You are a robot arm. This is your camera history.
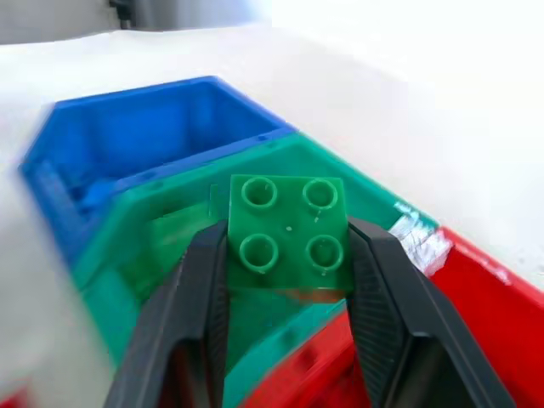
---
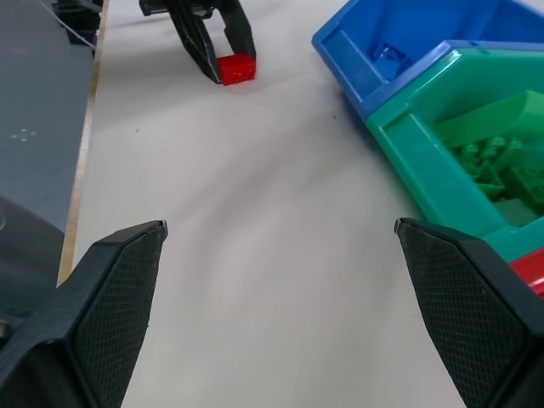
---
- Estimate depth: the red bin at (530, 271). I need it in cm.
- Around 15.6 cm
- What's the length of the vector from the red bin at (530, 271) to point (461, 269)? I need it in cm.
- Around 11.9 cm
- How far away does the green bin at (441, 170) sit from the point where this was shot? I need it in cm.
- Around 19.4 cm
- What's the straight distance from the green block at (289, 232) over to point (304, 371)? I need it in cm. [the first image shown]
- Around 8.0 cm
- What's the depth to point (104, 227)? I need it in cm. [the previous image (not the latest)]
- Around 18.7 cm
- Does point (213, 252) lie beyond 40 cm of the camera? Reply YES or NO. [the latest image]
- NO
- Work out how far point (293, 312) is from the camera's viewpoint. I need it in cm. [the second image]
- Around 16.9 cm
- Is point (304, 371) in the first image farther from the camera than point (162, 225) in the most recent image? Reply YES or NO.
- YES
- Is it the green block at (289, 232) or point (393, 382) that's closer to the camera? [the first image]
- Point (393, 382)
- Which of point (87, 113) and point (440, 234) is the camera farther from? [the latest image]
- Point (87, 113)
